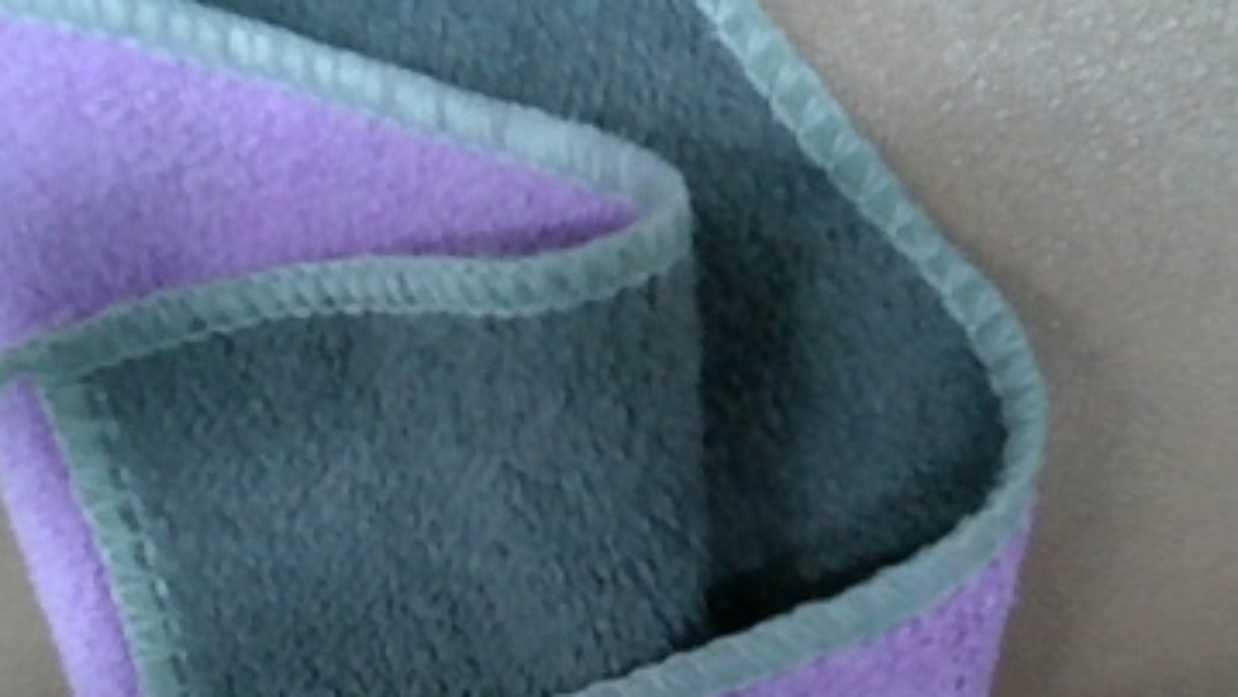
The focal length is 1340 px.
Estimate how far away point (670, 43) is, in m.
0.13
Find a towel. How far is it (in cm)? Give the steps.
Pixel: (512, 439)
Opposite edges: (52, 627), (1024, 349)
Size in the image = √((1024 − 52)² + (627 − 349)²) = 1011 px
Real size ≈ 10.7 cm
Distance from the camera = focal length × real size ÷ size in the image = 1340 × 10.7 ÷ 1011 = 14.2 cm
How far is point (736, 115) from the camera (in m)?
0.13
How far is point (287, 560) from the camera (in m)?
0.14
